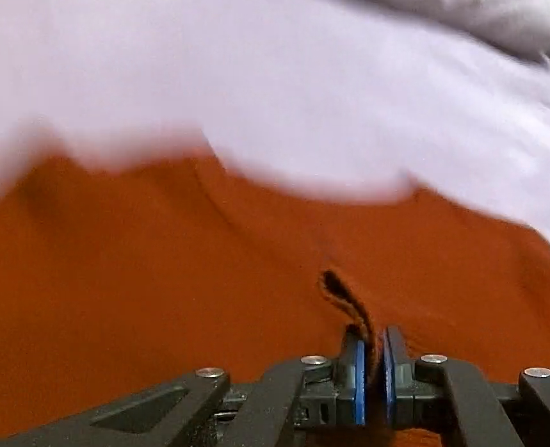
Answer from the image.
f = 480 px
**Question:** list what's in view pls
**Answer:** A dark two-finger gripper, a rust-orange cloth, a pale lilac-white surface and a greyish item in the top right corner.

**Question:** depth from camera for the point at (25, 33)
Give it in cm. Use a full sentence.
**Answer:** In camera coordinates, the point at (25, 33) has a depth of 34.9 cm.

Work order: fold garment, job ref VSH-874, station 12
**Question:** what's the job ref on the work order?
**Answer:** The job ref is VSH-874.

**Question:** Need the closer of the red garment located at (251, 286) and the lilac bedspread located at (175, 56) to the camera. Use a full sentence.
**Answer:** Of the red garment located at (251, 286) and the lilac bedspread located at (175, 56), the camera is closer to the red garment.

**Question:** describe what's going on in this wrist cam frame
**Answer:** A dark gripper with blue-lined fingers is pinching a fold of rust-orange fabric. The fabric lies spread over a pale lilac-white surface that looks like cloth, and there's something greyish in the top right corner. Much of the background is blurry.

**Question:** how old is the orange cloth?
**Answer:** Can't tell its age from the photo.

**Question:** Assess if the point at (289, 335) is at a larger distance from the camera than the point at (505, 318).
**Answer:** No

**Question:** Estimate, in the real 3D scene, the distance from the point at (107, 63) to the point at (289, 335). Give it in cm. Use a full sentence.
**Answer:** The real-world distance between the point at (107, 63) and the point at (289, 335) is approximately 26.2 cm.

